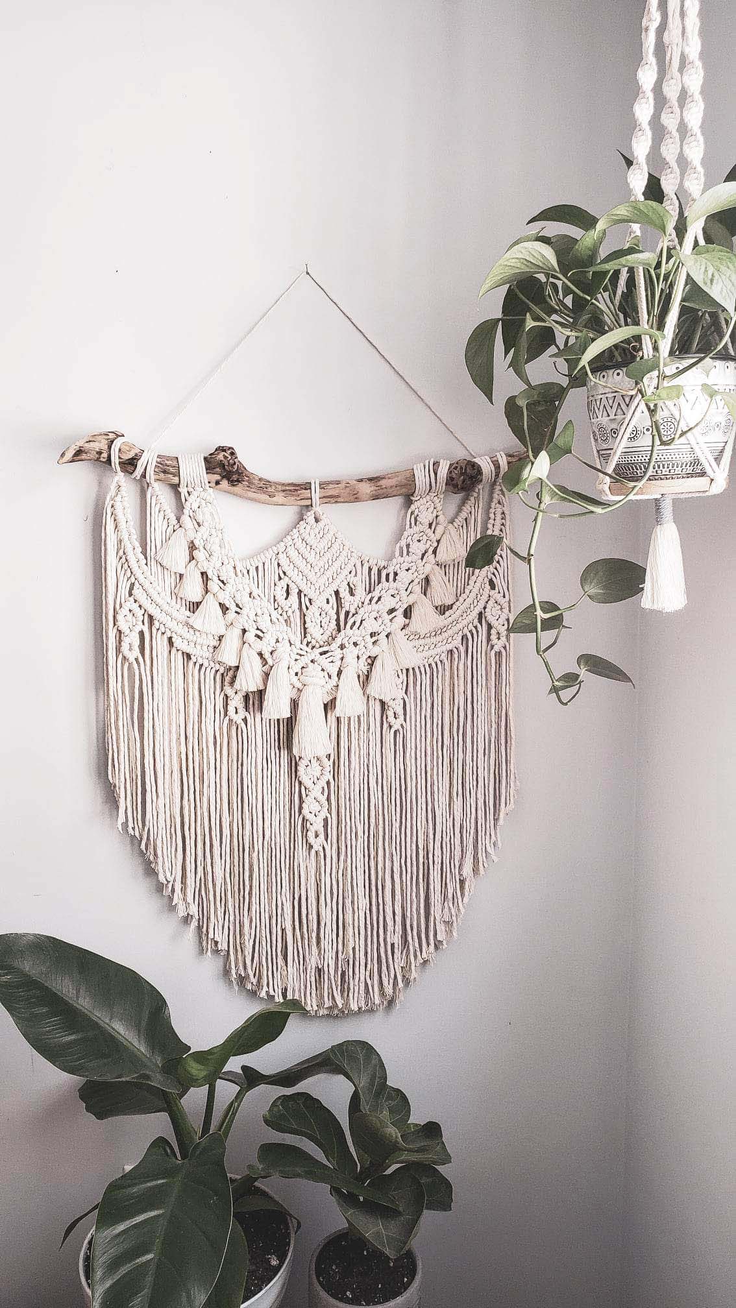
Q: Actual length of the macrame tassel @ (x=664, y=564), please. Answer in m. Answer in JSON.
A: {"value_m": 0.13}
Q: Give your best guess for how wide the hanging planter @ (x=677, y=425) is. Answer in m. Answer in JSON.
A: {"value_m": 0.16}
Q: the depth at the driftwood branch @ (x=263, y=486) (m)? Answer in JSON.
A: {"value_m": 1.66}
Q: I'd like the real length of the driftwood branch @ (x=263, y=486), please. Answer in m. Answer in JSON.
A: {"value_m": 0.61}
